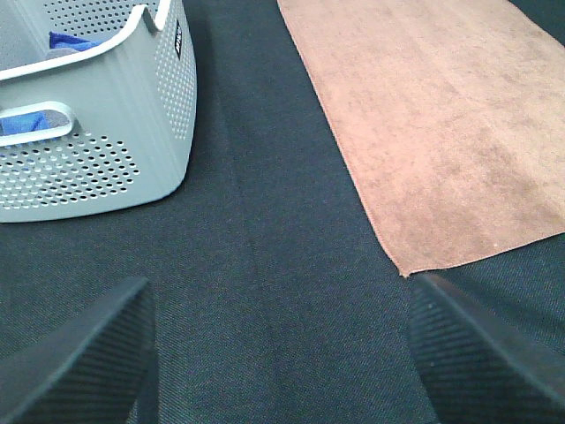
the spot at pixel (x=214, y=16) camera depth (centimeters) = 71.4
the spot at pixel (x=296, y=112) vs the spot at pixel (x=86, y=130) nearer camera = spot at pixel (x=86, y=130)
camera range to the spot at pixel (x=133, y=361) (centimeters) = 10.3
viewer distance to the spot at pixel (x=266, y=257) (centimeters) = 41.0
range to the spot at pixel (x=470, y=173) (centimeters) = 45.7
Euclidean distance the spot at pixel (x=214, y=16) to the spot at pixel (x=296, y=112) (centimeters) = 28.5
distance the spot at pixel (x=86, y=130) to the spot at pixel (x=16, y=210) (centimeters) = 13.7
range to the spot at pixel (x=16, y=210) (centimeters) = 42.8
